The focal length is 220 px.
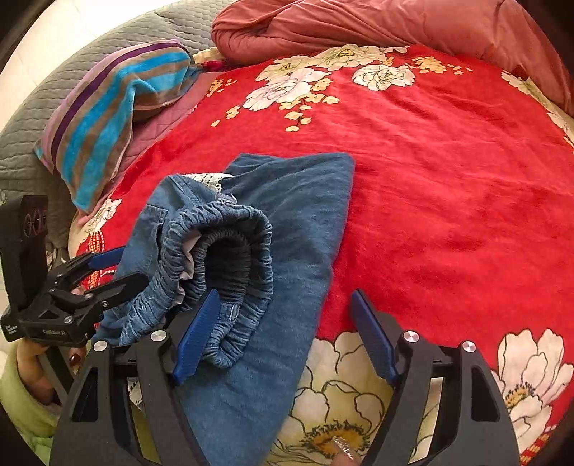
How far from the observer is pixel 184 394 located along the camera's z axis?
0.099 meters

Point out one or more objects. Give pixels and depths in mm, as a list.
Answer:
- elastic waistband (229,258): 117 mm

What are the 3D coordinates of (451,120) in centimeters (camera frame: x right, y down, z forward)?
(18.2, -12.7, 16.3)

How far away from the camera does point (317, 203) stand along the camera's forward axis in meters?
0.129

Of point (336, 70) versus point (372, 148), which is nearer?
point (372, 148)

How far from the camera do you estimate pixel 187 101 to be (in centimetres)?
51.2

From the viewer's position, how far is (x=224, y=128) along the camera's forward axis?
0.308 m

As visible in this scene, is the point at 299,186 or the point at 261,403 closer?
the point at 261,403

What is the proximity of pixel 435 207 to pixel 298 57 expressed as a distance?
530mm

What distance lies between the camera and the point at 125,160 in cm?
45.3

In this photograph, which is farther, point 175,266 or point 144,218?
point 144,218

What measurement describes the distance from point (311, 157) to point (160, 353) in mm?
147

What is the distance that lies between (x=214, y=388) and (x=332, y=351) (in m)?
0.068

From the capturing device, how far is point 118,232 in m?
0.267

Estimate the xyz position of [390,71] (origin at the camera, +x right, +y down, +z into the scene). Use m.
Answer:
(0.170, -0.266, 0.249)

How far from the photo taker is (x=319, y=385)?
0.089 metres

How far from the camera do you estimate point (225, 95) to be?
1.422ft

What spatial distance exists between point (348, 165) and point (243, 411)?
0.162 metres
